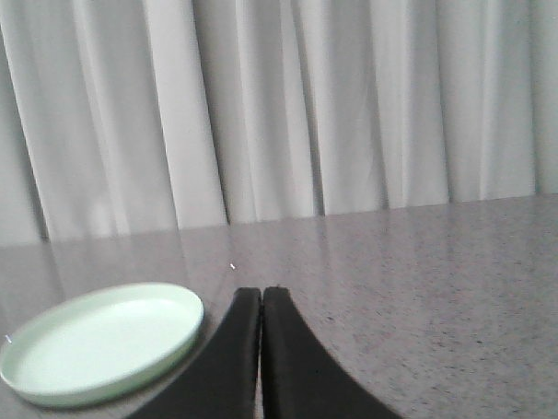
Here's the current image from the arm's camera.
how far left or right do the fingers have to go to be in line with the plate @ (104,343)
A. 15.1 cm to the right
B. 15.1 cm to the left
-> B.
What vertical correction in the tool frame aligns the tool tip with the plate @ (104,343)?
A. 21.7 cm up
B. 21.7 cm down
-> B.
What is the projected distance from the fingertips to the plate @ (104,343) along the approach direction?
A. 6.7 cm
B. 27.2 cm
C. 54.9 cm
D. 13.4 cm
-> B.
